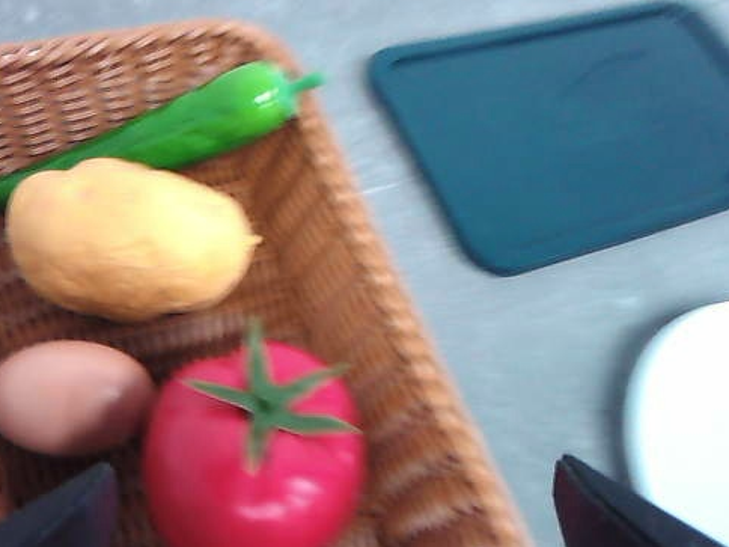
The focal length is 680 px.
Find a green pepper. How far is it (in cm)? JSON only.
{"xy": [244, 103], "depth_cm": 29.3}
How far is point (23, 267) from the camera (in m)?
0.266
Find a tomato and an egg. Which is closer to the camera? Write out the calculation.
Tomato: pixel (255, 445), depth ≈ 21.6 cm
Egg: pixel (64, 397), depth ≈ 24.9 cm
Compare the depths: 21.6 < 24.9
Answer: tomato
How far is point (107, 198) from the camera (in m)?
0.263
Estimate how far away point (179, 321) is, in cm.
30.8
